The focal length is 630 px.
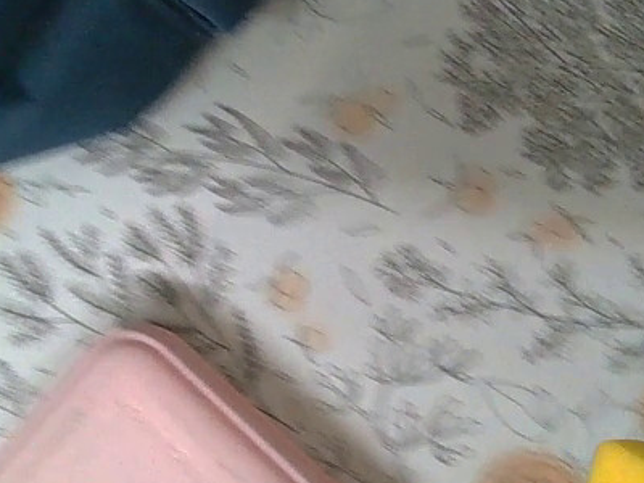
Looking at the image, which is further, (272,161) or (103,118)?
(272,161)

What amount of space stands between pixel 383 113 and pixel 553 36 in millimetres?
61

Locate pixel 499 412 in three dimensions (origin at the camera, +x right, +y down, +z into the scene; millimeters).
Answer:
(57, 56, 210)

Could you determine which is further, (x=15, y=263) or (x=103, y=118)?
(x=15, y=263)

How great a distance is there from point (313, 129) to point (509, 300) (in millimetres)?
86

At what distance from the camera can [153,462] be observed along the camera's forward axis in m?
0.183

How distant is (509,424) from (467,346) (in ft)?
0.092

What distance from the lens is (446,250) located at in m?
0.212

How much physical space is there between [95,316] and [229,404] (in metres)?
0.062

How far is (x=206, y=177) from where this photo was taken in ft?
0.707

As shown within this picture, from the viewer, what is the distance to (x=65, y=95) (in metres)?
0.174

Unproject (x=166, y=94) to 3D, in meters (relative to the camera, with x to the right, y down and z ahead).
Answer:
(-0.052, -0.050, 0.208)

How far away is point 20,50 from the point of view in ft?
0.521

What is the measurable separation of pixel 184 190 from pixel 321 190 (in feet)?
0.155

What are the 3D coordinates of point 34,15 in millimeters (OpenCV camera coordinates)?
(-74, -59, 156)

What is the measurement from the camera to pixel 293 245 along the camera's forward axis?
0.214 m

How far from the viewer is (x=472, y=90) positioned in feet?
0.701

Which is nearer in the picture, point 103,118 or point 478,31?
point 103,118

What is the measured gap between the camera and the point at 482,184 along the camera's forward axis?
8.37 inches

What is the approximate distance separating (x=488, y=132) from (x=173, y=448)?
142 millimetres

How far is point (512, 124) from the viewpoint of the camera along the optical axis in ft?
0.699
